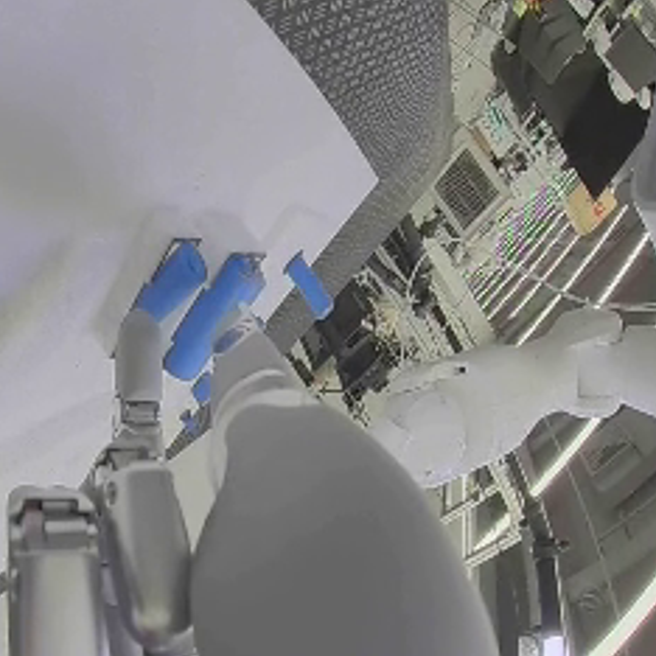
1. Need depth of point (32, 363) from the camera. Give it in cm. A rough figure will do.
12 cm
2. Estimate how far from the lens point (320, 236) is. Give it in cm. A rough figure will do.
34 cm
3. For my depth test, please say which of point (301, 175) and point (37, 169) is the farther object.
Point (301, 175)
4. Say the depth of point (74, 164). Give it in cm. A rough figure will do.
9 cm
5. Estimate depth: point (65, 135). Give it in cm. A rough figure will do.
8 cm
6. What's the camera depth reading for point (21, 236) (cm)? A rough figure will do.
8 cm
7. Estimate the real-world distance between point (74, 164) and point (65, 135). Give it in cm. A rough figure will do.
1 cm
